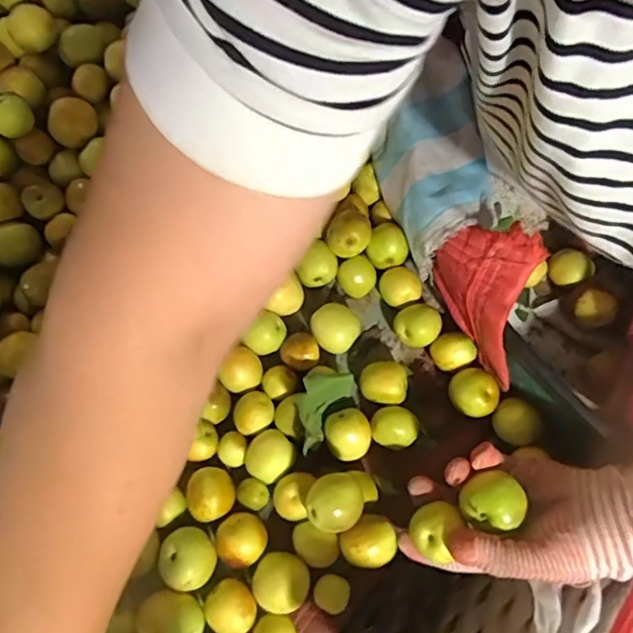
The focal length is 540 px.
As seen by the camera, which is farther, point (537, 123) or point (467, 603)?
point (467, 603)

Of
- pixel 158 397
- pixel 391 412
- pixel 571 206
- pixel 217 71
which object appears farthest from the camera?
pixel 391 412

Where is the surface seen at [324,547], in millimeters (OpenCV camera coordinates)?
(6, 164, 385)

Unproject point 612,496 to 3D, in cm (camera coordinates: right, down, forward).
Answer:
(18.7, 11.4, 34.2)

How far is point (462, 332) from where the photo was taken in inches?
17.64

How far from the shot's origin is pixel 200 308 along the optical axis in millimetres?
208

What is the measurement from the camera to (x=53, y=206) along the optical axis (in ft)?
1.45

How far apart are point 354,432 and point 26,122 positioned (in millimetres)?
360

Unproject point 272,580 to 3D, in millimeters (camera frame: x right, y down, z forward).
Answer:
(-30, 181, 369)

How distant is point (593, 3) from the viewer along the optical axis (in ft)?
0.58

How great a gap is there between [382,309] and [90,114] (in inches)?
11.58

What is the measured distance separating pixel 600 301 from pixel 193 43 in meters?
0.40

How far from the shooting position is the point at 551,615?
352 mm

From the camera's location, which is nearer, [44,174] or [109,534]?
[109,534]

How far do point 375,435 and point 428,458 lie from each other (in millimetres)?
47

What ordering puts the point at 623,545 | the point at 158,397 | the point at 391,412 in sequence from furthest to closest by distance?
1. the point at 391,412
2. the point at 623,545
3. the point at 158,397

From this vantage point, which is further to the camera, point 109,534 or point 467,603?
point 467,603

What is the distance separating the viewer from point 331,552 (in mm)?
386

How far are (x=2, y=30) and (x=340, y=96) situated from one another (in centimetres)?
41.7

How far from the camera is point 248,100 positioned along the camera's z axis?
0.540 ft

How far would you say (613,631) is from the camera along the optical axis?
0.34 meters

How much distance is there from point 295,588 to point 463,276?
0.835 ft

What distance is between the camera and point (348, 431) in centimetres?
41.4
